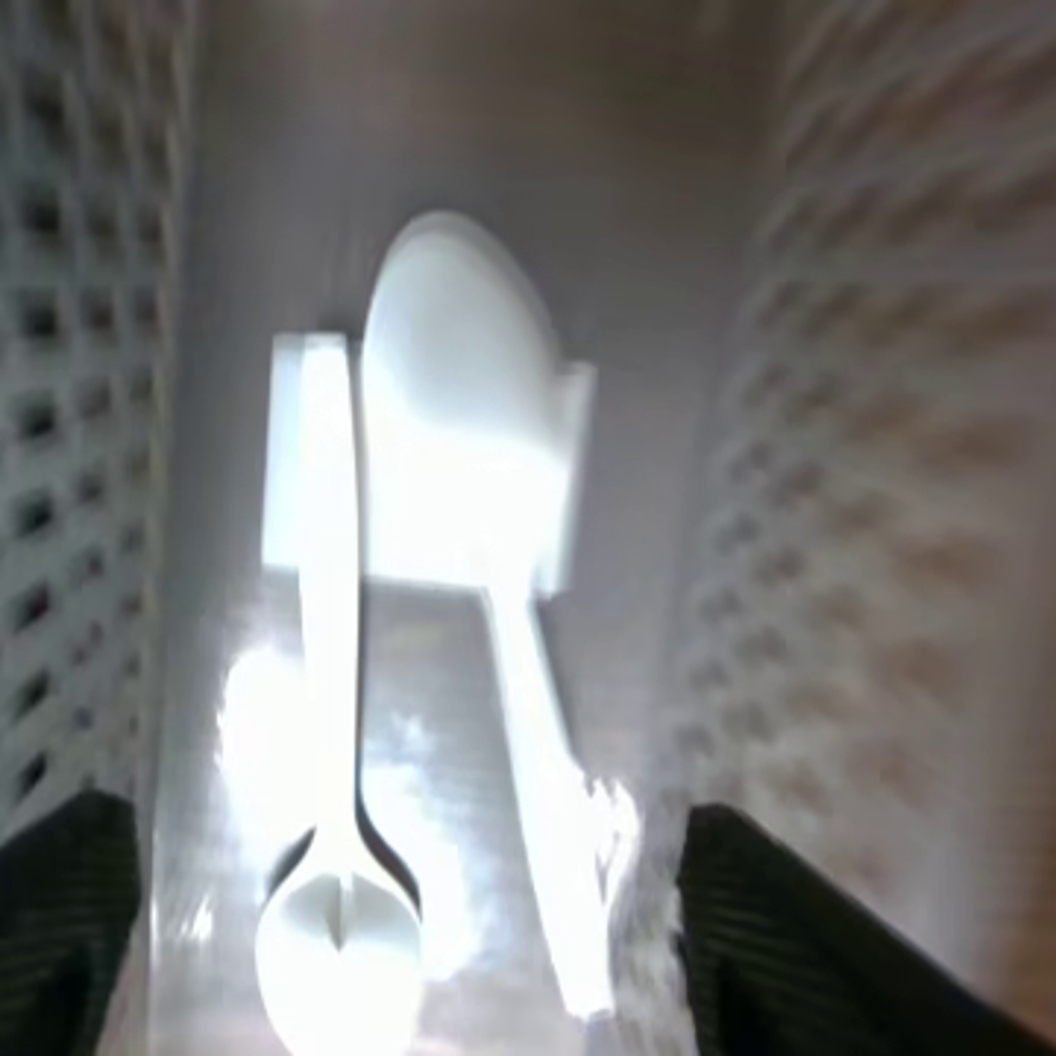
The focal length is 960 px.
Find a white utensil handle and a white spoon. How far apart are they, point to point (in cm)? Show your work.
White utensil handle: at (330, 450), depth ≈ 18.1 cm
White spoon: at (341, 928), depth ≈ 20.8 cm
Gap in the image plane ≈ 10.2 cm
Depth gap = 20.8 − 18.1 = 2.7 cm
Distance = √(gap in the image plane² + depth gap²) = √(10.2² + 2.7²) = 10.6 cm
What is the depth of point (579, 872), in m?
0.20
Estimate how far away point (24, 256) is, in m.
0.12
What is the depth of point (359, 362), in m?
0.18
